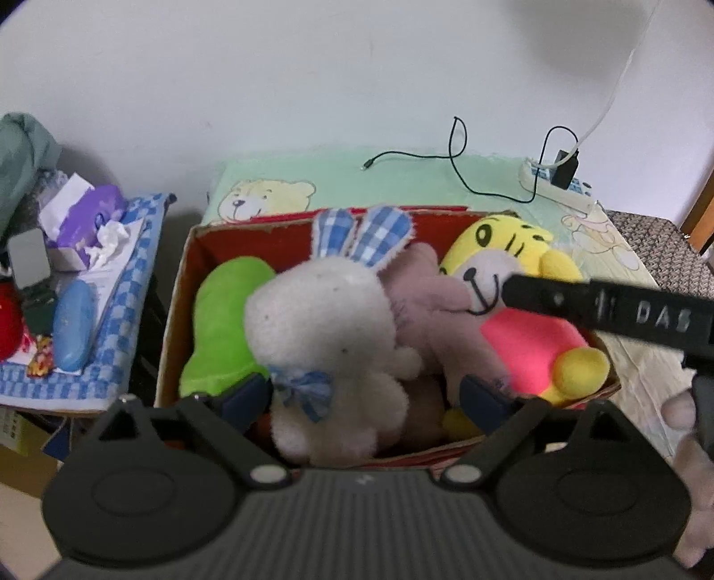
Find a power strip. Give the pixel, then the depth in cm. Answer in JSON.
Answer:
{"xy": [557, 189], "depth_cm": 54.4}

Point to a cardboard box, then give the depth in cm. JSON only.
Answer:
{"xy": [179, 307], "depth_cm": 19.6}

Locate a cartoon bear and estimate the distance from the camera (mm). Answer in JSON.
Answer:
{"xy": [267, 200], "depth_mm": 483}

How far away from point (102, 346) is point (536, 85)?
2.860 feet

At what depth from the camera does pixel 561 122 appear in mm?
595

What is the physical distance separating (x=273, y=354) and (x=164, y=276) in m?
0.78

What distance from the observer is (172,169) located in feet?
1.82

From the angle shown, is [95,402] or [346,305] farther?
[95,402]

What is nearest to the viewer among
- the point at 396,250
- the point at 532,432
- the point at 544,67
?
the point at 532,432

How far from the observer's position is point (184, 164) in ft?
1.82

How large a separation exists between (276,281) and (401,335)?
0.11 meters

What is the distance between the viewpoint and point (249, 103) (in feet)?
1.63

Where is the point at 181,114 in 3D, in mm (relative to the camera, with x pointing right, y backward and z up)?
(-345, -475, 340)

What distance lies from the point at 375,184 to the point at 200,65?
390 mm

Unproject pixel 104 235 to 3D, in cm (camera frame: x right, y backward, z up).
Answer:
(-39.1, -37.1, 9.2)

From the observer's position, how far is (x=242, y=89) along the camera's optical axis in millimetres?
474

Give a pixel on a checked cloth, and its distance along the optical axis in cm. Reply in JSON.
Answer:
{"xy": [116, 312], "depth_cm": 34.2}

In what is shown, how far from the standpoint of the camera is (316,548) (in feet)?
0.13

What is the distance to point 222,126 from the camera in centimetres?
51.8

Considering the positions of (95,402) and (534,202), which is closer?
(95,402)

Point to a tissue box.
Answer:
[84,223]

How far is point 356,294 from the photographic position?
0.16 metres

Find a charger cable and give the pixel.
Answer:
[456,170]
